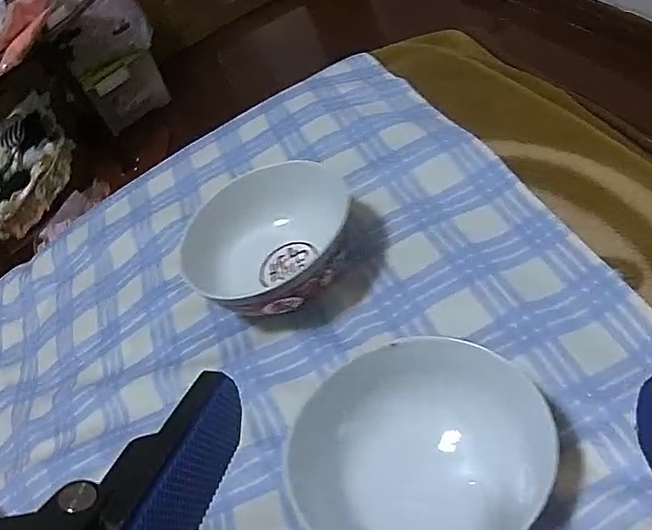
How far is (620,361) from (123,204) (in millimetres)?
449

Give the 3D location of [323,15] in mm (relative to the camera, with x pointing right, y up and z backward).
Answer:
(-32, 835, -1794)

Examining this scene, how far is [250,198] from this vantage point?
0.394 metres

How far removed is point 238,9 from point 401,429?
2053 mm

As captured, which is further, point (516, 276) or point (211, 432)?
point (516, 276)

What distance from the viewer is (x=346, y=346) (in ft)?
1.076

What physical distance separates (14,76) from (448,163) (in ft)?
5.048

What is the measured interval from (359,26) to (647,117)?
97.4 centimetres

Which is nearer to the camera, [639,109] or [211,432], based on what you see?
[211,432]

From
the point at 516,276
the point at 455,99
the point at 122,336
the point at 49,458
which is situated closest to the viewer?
the point at 516,276

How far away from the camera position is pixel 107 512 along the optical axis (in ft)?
0.244

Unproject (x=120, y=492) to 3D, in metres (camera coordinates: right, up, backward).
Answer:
(-0.033, -0.034, -0.078)

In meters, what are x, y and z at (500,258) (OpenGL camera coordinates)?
(0.106, 0.003, -0.335)

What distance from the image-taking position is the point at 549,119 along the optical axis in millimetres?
410

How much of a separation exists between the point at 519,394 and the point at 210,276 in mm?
217

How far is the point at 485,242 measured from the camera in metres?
0.346

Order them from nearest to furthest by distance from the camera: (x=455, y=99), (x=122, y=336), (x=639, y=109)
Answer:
(x=122, y=336) < (x=455, y=99) < (x=639, y=109)

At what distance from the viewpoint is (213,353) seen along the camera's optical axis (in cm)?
35.9

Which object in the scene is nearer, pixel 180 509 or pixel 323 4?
pixel 180 509

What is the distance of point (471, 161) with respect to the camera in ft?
1.293

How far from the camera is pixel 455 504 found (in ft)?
0.820

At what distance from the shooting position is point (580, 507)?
223 mm

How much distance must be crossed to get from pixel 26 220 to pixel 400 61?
1142 mm
